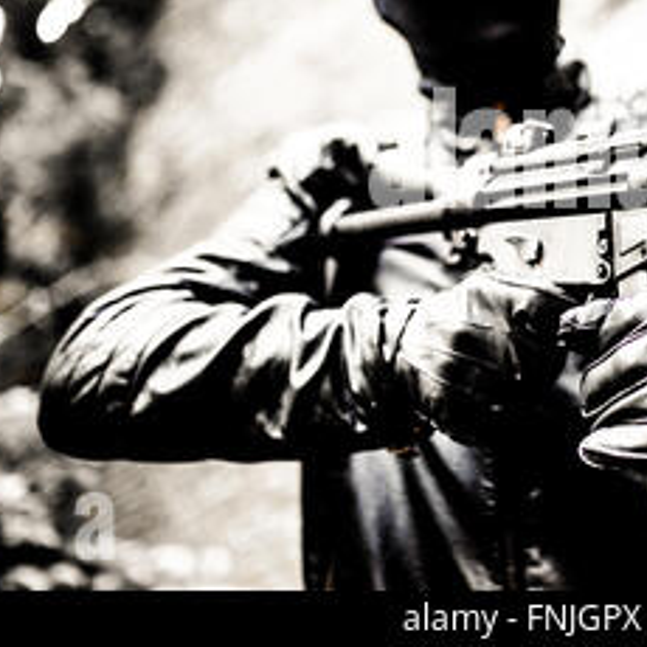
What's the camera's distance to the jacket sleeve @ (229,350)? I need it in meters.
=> 1.62 m
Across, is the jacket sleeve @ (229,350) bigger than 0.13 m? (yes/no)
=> Yes
